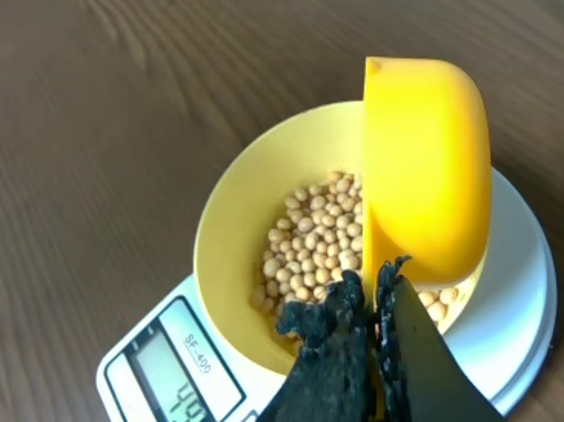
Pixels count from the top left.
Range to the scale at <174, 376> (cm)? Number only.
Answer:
24.2
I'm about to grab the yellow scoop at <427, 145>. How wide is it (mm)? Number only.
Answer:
29
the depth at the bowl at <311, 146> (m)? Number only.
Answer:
0.241
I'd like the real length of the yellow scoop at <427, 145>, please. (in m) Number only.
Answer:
0.055
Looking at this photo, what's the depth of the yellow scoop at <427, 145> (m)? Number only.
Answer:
0.110
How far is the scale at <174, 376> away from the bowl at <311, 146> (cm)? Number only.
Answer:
13.1
